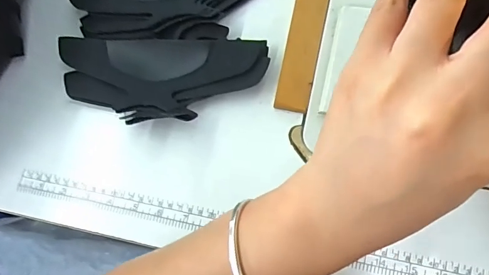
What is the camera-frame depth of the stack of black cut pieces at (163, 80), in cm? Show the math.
Edge pixels: (60, 59), (269, 61)
Actual size across the view ≈ 19.8 cm
Size in pixels = √((269 - 60)² + (61 - 59)²) = 209 px
Focal length ≈ 390 px
Distance from the camera = focal length · actual size / size in pixels = 390 · 19.8 / 209 = 36.9 cm
